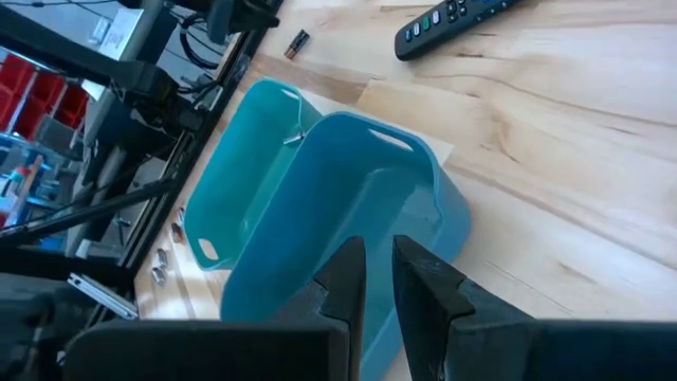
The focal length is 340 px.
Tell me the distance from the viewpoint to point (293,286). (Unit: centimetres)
roughly 33.3 cm

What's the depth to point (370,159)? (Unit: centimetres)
roughly 31.3 cm

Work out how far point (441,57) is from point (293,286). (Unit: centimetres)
roughly 26.2 cm

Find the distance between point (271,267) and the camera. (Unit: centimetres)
roughly 31.5 cm

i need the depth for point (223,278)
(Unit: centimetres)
roughly 46.9 cm

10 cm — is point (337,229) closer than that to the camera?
no

